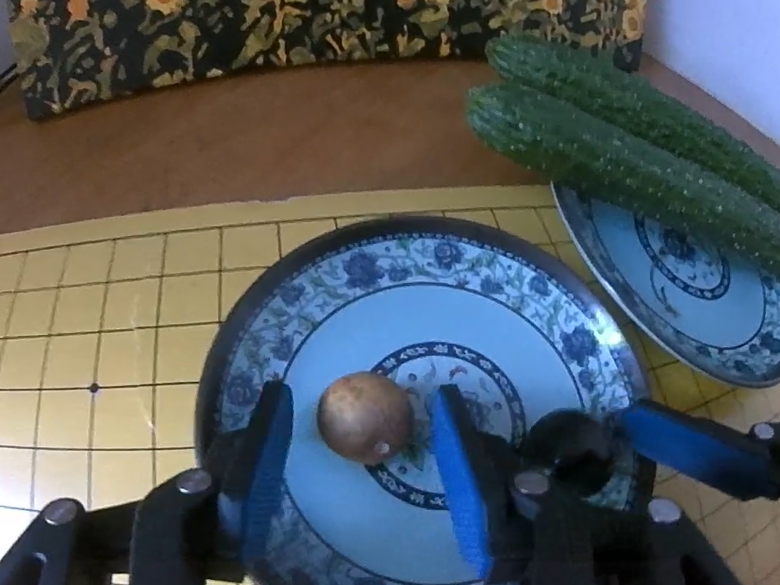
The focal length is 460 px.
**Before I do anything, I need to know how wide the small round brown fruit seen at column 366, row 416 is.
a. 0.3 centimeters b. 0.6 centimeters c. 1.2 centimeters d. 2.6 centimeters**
d

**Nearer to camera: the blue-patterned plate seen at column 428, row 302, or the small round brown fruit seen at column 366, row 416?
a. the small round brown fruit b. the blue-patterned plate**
a

